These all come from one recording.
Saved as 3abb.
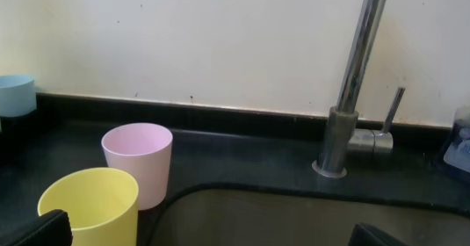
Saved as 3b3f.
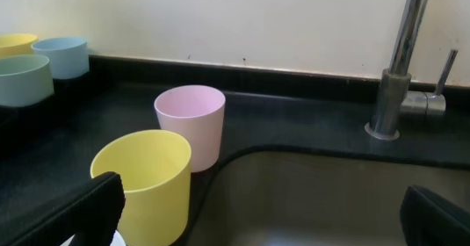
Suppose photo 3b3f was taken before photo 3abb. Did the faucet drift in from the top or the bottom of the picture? The top
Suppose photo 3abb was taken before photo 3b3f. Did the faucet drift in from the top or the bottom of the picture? The bottom
